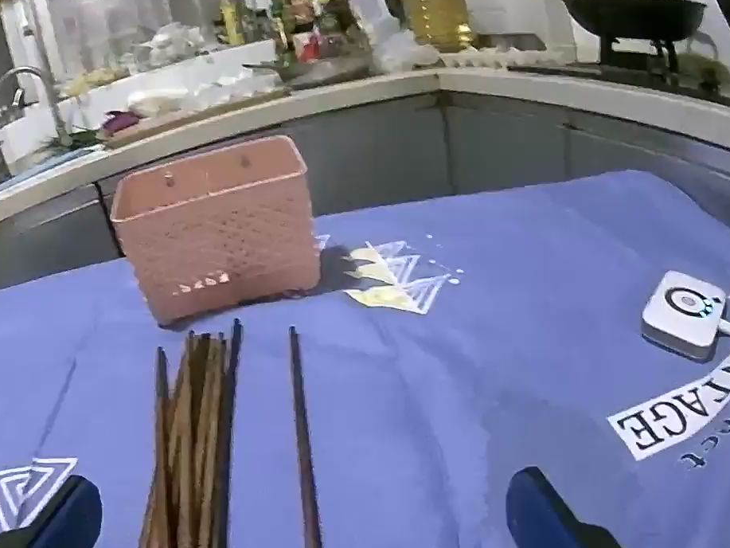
- Getting the pink perforated plastic utensil basket at pixel x=217, y=228 to the cloth at pixel x=470, y=335 means moving it which way on screen, right or left?
- Right
- The pink perforated plastic utensil basket at pixel x=217, y=228 won't move. To reach it, does the cloth at pixel x=470, y=335 go up or down in the image?
- Up
- Would the pink perforated plastic utensil basket at pixel x=217, y=228 be too wide for fingers opened to 4 inches?
- Yes
